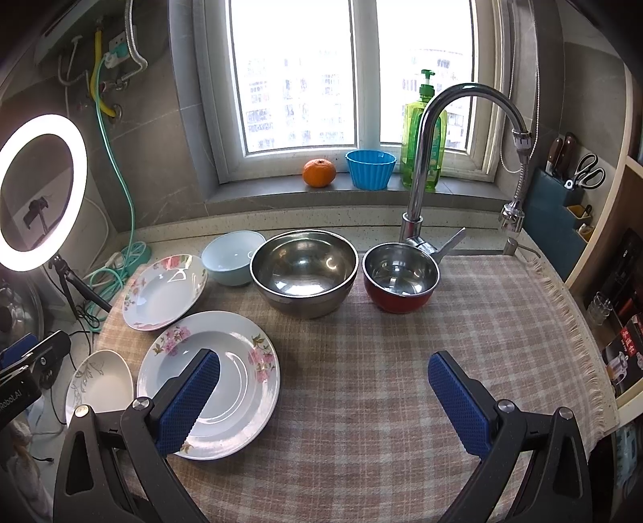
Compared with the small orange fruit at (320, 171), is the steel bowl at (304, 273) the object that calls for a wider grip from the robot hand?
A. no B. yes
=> B.
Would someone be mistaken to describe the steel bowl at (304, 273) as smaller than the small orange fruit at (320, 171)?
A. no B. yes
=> B.
